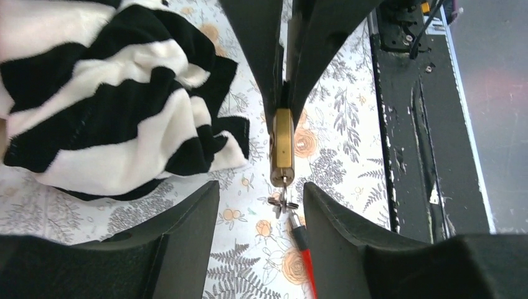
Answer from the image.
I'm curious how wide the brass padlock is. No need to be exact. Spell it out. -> one centimetre
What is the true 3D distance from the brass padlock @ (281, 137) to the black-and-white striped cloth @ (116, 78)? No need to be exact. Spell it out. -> twenty-one centimetres
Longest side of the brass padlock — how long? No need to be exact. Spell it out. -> four centimetres
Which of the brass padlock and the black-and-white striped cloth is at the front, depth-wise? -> the brass padlock
